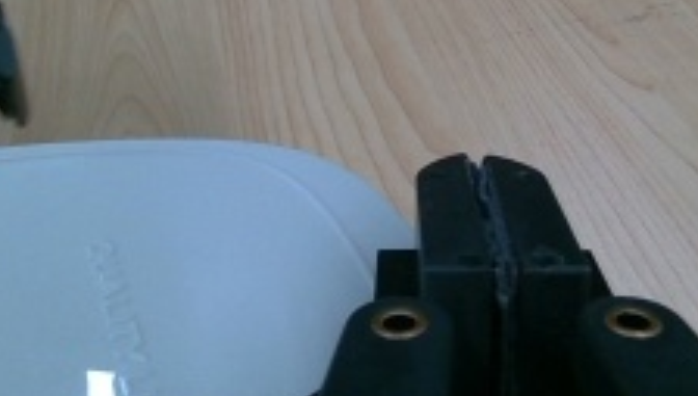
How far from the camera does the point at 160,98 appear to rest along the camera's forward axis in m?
0.303

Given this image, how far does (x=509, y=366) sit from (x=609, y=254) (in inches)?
7.05

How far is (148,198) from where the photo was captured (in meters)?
0.148

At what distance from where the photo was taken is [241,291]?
5.20 inches

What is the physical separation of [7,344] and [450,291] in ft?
0.252

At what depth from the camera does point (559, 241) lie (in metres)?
0.082

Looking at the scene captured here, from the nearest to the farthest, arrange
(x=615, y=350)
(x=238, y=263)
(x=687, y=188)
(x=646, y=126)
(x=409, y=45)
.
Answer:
(x=615, y=350) < (x=238, y=263) < (x=687, y=188) < (x=646, y=126) < (x=409, y=45)

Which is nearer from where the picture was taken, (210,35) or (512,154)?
(512,154)

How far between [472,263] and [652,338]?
0.023 m

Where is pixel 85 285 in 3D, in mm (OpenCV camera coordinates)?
(-47, 16, 129)

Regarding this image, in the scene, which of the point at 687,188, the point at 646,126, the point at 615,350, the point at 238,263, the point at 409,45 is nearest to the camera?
the point at 615,350

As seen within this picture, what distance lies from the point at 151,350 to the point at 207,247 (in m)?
0.026

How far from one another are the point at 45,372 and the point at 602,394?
87 mm

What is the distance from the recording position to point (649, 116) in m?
0.281

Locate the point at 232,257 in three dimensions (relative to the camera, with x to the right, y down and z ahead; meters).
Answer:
(-0.023, 0.012, 0.138)

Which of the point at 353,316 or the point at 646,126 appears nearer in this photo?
the point at 353,316

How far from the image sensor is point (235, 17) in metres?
0.335

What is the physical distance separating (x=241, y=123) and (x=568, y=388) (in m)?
0.231

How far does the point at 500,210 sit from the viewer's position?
0.091 metres

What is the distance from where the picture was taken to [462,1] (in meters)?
0.334

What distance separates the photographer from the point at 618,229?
0.247 meters

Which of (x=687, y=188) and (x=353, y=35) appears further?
(x=353, y=35)

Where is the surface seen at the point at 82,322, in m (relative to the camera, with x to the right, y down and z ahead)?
(-0.045, 0.021, 0.122)
